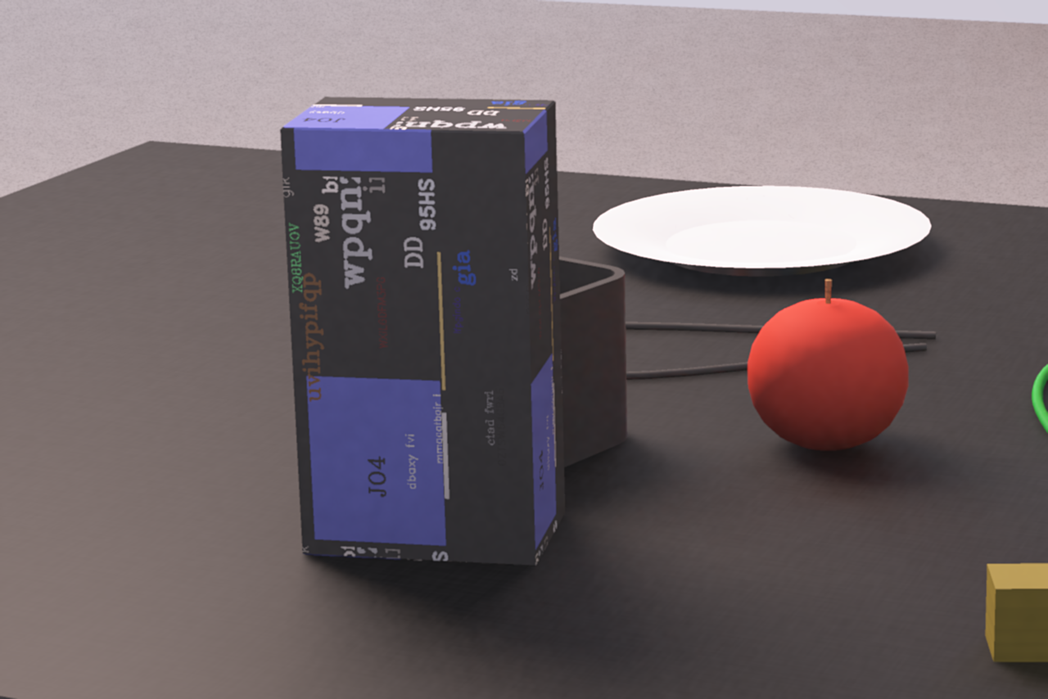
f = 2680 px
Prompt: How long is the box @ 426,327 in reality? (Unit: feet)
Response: 0.6ft

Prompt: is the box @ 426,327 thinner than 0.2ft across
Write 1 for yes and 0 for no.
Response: 0

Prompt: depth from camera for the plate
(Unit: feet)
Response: 4.9ft

